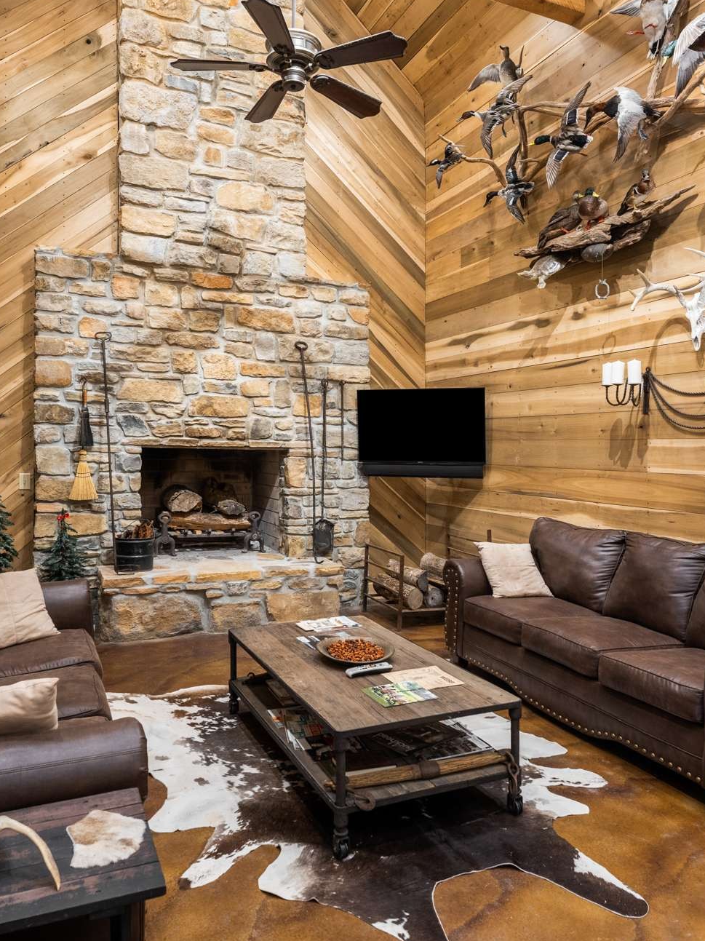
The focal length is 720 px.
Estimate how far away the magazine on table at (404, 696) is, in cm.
254.1
